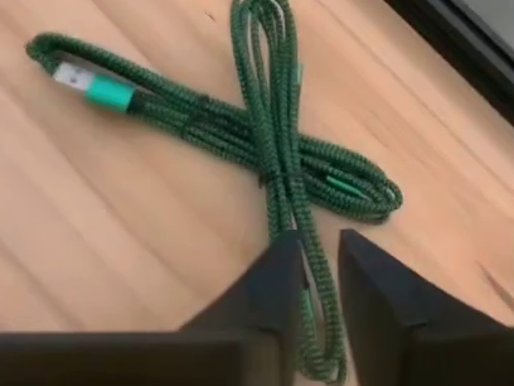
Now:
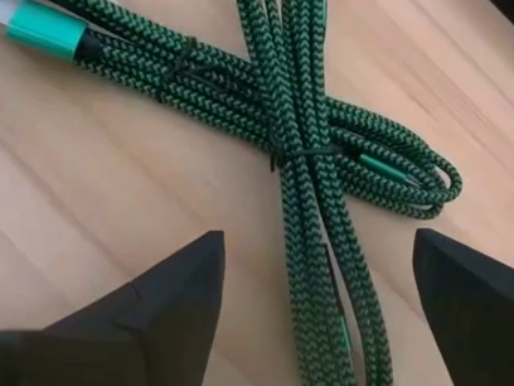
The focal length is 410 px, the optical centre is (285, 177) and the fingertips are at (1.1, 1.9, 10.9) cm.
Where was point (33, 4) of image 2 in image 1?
[101, 76]
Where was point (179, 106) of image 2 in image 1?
[197, 143]
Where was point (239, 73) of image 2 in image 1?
[238, 119]
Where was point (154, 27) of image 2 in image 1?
[180, 88]
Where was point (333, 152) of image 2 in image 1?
[304, 174]
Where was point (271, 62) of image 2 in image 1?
[260, 112]
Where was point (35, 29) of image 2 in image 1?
[103, 93]
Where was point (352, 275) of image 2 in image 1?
[313, 261]
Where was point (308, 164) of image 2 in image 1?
[284, 183]
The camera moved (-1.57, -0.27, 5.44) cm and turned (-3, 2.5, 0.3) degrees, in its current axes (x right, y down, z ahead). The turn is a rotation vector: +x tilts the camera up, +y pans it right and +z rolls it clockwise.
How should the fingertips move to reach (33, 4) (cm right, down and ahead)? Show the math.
Same point in image 1: (101, 76)
Lens distortion: small
Without the rotation = (101, 76) rotated by (3, -2.5, -0.3) degrees = (76, 52)
Disparity in y = 52 − 4 = 48 px
Pixels from centre = 52 − 177 = -125 px
Depth = (focal length × move down − pixels from centre × move ahead) ÷ disparity = (410 × (-0.27) − (-125) × 5.44) ÷ 48 = (-110.7 − (-680)) ÷ 48 = 569.3 ÷ 48 = 11.9 cm
Right of the camera = (x − centre x) × depth ÷ focal length = (33 − 285) × 11.9 ÷ 410 = -7.3 cm
Down from the camera = (y − centre y) × depth ÷ focal length = (4 − 177) × 11.9 ÷ 410 = -5.0 cm
From the fingertips = (right, down, depth) − fingertips = (-7.3, -5.0, 11.9) − (1.1, 1.9, 10.9) = (-8.4, -6.9, 1.0) cm
Between the fingers? no
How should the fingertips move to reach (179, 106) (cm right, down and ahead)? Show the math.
Same point in image 1: (197, 143)
Lens distortion: small
Without the rotation = (197, 143) rotated by (3, -2.5, -0.3) degrees = (177, 121)
Disparity in y = 121 − 106 = 15 px
Pixels from centre = 121 − 177 = -56 px
Depth = (focal length × move down − pixels from centre × move ahead) ÷ disparity = (410 × (-0.27) − (-56) × 5.44) ÷ 15 = (-110.7 − (-304.64)) ÷ 15 = 193.94 ÷ 15 = 12.9 cm
Right of the camera = (x − centre x) × depth ÷ focal length = (179 − 285) × 12.9 ÷ 410 = -3.3 cm
Down from the camera = (y − centre y) × depth ÷ focal length = (106 − 177) × 12.9 ÷ 410 = -2.2 cm
From the fingertips = (right, down, depth) − fingertips = (-3.3, -2.2, 12.9) − (1.1, 1.9, 10.9) = (-4.4, -4.1, 2.0) cm
Between the fingers? no
